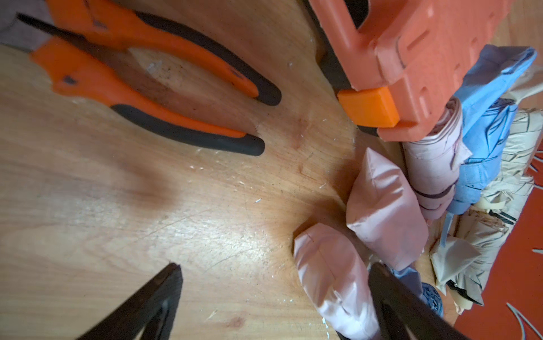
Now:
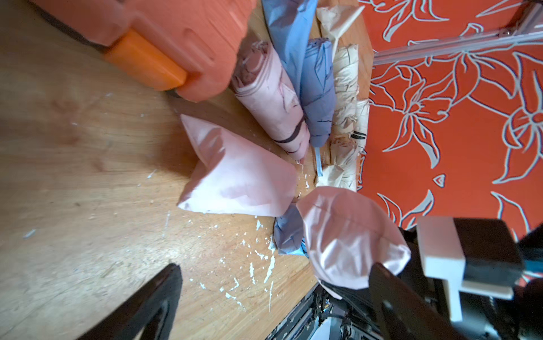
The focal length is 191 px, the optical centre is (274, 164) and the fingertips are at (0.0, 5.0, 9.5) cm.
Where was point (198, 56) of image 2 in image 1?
[422, 109]
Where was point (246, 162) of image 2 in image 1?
[406, 207]
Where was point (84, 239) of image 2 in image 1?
[275, 217]
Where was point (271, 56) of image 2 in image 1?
[458, 113]
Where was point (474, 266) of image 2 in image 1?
out of view
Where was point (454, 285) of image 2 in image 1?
out of view
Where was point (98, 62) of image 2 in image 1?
[328, 96]
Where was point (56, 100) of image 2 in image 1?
[301, 118]
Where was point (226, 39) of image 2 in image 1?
[443, 96]
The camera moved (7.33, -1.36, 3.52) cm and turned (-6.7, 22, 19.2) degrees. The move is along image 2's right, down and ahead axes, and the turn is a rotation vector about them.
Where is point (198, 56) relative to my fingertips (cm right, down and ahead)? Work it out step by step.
Match in image 1: (422, 109)
Lens distortion: small
Corrected for the turn = (422, 109) rotated by (6.7, -22, -19.2) degrees = (308, 66)
Parallax in x = 308 − 198 = 110 px
Pixels from centre = 308 − 274 = 34 px
Depth = (focal length × move right − pixels from centre × move ahead) ÷ parallax = (191 × 7.33 − 34 × 3.52) ÷ 110 = (1400.03 − 119.68) ÷ 110 = 1280.35 ÷ 110 = 11.6 cm
Right of the camera ≈ -4.6 cm
Down from the camera ≈ -6.2 cm
From the fingertips = (right, down, depth) − fingertips = (-4.6, -6.2, 11.6) − (0.0, 5.0, 9.5) = (-4.6, -11.2, 2.1) cm
Between the fingers? no
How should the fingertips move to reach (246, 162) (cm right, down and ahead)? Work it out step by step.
Match in image 1: (406, 207)
Lens distortion: small
Corrected for the turn = (406, 207) rotated by (6.7, -22, -19.2) degrees = (319, 152)
Parallax in x = 319 − 246 = 73 px
Pixels from centre = 319 − 274 = 45 px
Depth = (focal length × move right − pixels from centre × move ahead) ÷ parallax = (191 × 7.33 − 45 × 3.52) ÷ 73 = (1400.03 − 158.4) ÷ 73 = 1241.63 ÷ 73 = 17.0 cm
Right of the camera = (x − centre x) × depth ÷ focal length = (246 − 274) × 17.0 ÷ 191 = -2.5 cm
Down from the camera = (y − centre y) × depth ÷ focal length = (162 − 164) × 17.0 ÷ 191 = -0.2 cm
From the fingertips = (right, down, depth) − fingertips = (-2.5, -0.2, 17.0) − (0.0, 5.0, 9.5) = (-2.5, -5.2, 7.5) cm
Between the fingers? no
